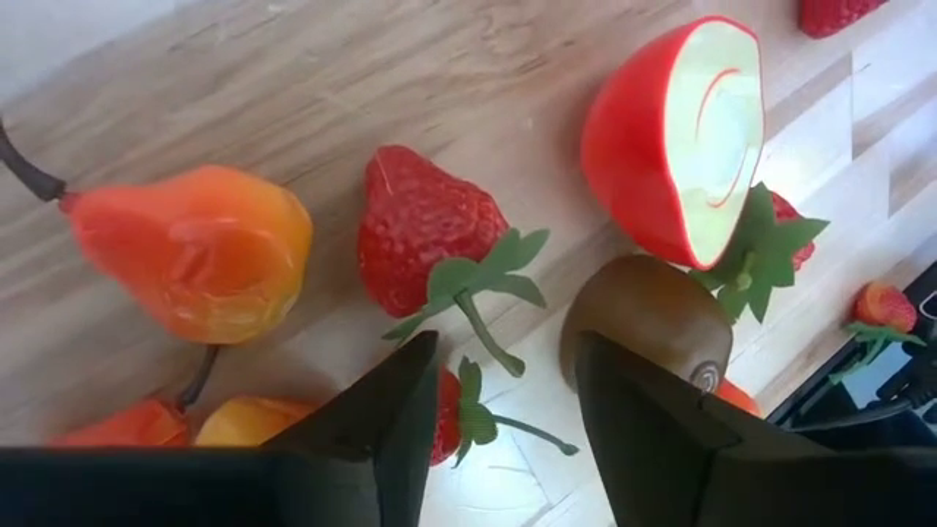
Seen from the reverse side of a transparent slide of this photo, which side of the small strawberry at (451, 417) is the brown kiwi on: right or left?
left
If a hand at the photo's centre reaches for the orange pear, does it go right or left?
left
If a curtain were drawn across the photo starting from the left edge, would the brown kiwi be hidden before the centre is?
no
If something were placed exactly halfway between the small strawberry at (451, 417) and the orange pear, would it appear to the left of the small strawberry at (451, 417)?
yes
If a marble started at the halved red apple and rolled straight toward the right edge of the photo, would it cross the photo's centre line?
no
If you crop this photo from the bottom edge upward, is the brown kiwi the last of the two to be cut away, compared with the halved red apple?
no
